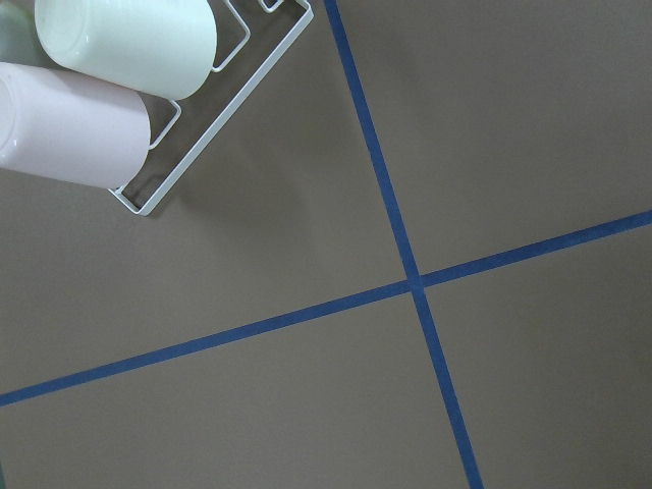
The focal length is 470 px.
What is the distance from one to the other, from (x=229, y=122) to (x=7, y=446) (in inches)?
13.90

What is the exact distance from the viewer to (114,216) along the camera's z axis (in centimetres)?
41.8

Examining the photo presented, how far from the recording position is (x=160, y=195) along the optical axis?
40.6cm

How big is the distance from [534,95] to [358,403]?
0.914 feet

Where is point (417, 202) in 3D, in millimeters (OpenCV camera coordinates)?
(72, -36, 378)

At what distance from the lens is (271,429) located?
1.271 feet

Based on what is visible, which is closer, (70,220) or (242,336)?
(242,336)

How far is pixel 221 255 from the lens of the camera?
401 millimetres

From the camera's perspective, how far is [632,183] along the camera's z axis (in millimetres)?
353

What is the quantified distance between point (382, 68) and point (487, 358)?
0.245 metres

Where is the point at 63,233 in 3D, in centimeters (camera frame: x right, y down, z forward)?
(-23.7, -1.2, 42.6)

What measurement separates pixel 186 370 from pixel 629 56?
0.430 metres

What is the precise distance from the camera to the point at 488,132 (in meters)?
0.372

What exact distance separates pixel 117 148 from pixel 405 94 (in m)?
0.222

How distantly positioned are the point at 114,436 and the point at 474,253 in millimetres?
340

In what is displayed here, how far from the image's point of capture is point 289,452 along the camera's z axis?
0.384 metres

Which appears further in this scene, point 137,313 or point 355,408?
point 137,313

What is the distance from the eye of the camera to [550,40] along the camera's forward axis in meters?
0.368

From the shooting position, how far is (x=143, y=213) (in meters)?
0.408

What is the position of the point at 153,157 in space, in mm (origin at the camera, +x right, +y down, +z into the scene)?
(-151, -78, 412)
